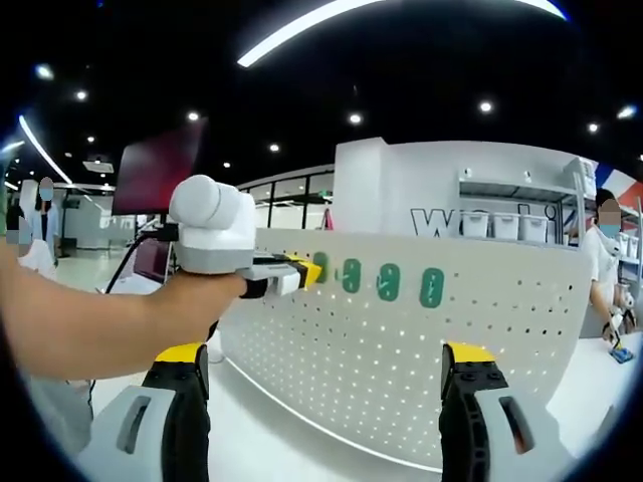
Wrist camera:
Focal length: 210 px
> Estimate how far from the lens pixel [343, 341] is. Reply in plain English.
Pixel [343, 341] appears at a camera distance of 27.8 centimetres.
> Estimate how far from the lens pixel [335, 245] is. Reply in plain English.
Pixel [335, 245] appears at a camera distance of 28.8 centimetres.
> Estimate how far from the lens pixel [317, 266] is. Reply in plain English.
Pixel [317, 266] appears at a camera distance of 30.1 centimetres.
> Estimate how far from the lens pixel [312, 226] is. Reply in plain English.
Pixel [312, 226] appears at a camera distance of 405.7 centimetres.
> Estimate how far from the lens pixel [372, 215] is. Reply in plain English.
Pixel [372, 215] appears at a camera distance of 257.5 centimetres.
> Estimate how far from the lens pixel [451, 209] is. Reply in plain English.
Pixel [451, 209] appears at a camera distance of 221.8 centimetres.
